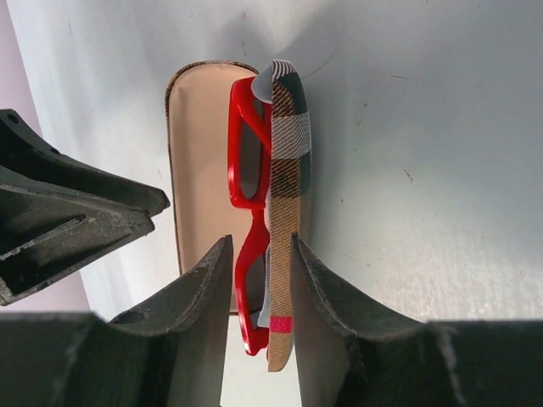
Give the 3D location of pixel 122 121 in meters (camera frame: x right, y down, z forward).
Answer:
(-0.158, -0.087, 0.383)

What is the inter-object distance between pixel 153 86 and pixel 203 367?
0.947 feet

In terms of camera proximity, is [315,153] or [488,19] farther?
[315,153]

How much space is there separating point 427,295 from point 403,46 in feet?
0.351

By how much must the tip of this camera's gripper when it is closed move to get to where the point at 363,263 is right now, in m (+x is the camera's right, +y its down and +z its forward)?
(0.051, 0.014, 0.038)

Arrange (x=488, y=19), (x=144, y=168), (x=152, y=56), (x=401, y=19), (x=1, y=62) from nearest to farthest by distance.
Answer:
(x=488, y=19)
(x=401, y=19)
(x=152, y=56)
(x=144, y=168)
(x=1, y=62)

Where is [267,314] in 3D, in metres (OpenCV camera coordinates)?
(-0.002, 0.055, 0.183)

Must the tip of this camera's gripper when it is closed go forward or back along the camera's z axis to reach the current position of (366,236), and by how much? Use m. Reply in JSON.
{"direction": "forward", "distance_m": 0.033}

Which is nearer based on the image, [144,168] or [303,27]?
[303,27]

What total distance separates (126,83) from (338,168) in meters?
0.262

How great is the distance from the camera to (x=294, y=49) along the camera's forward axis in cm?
18.8

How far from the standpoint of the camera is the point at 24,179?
186 millimetres

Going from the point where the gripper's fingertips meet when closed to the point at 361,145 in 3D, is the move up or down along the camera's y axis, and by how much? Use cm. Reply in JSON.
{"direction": "up", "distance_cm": 4.4}

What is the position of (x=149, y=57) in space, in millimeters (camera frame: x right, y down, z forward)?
(-104, -124, 307)

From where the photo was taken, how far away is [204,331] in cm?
7.4

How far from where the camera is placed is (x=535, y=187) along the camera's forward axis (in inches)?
4.91

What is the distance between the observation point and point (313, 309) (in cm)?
8.1

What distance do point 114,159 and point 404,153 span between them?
0.364m

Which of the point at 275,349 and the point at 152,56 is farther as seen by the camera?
the point at 152,56

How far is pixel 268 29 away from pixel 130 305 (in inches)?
17.92

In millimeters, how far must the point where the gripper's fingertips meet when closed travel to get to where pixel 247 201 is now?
30

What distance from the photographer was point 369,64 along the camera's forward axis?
16.0 cm

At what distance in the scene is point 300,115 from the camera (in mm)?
142

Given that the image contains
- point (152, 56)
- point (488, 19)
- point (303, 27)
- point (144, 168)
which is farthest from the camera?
point (144, 168)

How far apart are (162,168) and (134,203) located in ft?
0.342

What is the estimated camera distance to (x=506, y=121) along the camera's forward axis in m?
0.127

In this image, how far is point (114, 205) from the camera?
0.195 m
